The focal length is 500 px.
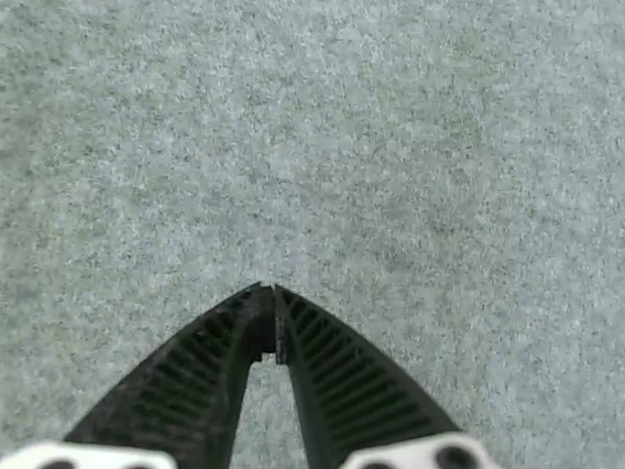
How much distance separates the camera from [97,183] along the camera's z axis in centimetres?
21.1

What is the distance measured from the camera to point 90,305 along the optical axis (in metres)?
0.204

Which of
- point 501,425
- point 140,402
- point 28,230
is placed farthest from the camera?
point 501,425

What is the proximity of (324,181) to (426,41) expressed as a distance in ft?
0.320

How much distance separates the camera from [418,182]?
0.252 meters

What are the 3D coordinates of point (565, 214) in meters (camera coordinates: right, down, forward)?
(0.138, -0.011, 0.277)

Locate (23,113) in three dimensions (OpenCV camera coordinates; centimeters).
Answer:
(-12.0, -5.0, 20.6)

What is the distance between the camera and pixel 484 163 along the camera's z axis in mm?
265

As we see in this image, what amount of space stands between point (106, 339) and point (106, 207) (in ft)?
0.180

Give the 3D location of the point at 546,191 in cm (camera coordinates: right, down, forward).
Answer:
(12.7, -2.4, 27.5)

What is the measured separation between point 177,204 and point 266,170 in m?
0.043

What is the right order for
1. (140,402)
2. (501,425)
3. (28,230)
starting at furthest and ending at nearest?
(501,425), (28,230), (140,402)

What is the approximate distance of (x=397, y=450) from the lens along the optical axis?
78mm

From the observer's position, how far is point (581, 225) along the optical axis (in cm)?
28.0

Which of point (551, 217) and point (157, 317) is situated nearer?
point (157, 317)

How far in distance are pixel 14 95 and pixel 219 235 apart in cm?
10.2

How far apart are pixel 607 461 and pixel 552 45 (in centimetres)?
22.8

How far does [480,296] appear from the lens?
0.253 meters

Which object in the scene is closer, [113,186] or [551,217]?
[113,186]

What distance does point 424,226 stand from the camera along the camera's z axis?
0.249m

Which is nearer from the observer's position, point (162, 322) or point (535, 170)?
point (162, 322)

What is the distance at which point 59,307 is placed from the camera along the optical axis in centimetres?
20.0

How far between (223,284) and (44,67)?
120 millimetres
